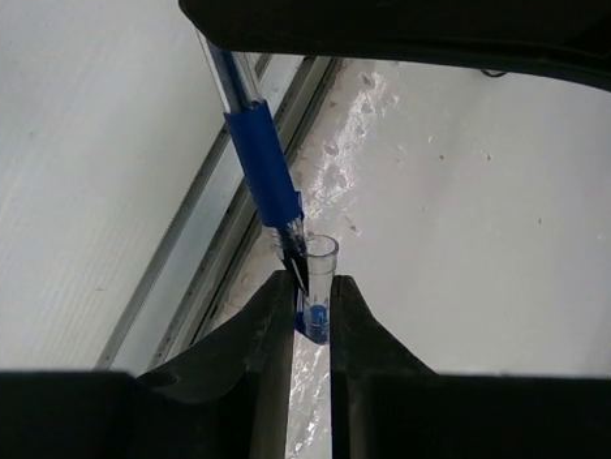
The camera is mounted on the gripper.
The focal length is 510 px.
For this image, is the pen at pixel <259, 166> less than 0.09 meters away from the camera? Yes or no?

No

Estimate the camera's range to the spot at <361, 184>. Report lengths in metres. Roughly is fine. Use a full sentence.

The scene depth at the spot at <361, 184> is 0.35 meters.

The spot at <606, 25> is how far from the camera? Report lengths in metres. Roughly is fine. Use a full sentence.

The estimated depth of the spot at <606, 25> from the camera is 0.09 meters.

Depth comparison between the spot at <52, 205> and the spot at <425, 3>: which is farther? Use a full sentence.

Of the spot at <52, 205> and the spot at <425, 3>, the one farther from the camera is the spot at <52, 205>.

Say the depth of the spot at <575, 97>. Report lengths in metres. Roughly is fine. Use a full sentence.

Measured from the camera, the spot at <575, 97> is 0.50 meters away.

